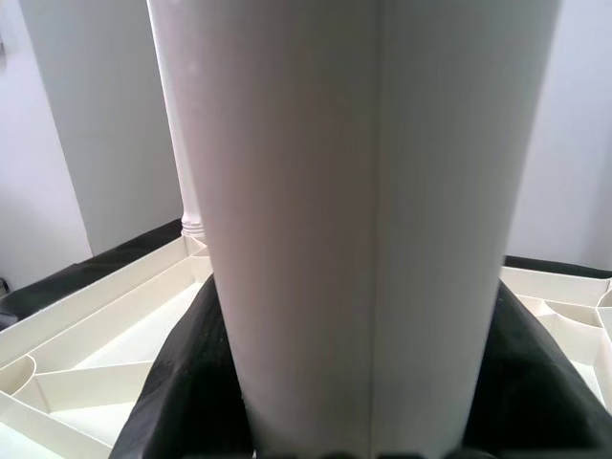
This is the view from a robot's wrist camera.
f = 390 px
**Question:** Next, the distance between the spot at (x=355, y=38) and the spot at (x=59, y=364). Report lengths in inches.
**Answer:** ~12.3 inches.

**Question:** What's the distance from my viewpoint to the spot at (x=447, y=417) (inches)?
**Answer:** ~2.4 inches.

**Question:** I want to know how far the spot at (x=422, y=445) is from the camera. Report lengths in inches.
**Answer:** ~2.4 inches.

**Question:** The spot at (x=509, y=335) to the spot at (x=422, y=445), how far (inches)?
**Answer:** ~0.9 inches.

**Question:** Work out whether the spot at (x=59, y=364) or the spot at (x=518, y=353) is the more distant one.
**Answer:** The spot at (x=59, y=364).

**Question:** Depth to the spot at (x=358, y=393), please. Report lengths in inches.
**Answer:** ~2.2 inches.

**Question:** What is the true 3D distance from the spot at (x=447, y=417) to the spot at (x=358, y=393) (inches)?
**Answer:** ~0.6 inches.

